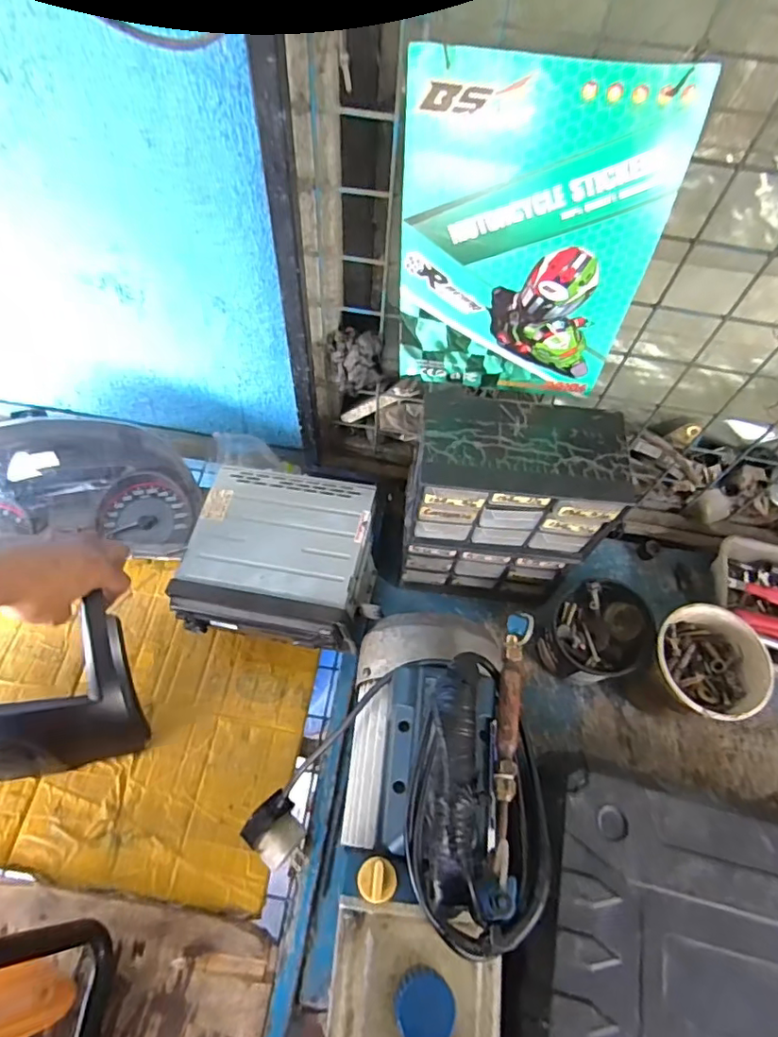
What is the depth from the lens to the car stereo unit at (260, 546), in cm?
58.2
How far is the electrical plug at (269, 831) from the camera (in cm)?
51.5
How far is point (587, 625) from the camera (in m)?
0.555
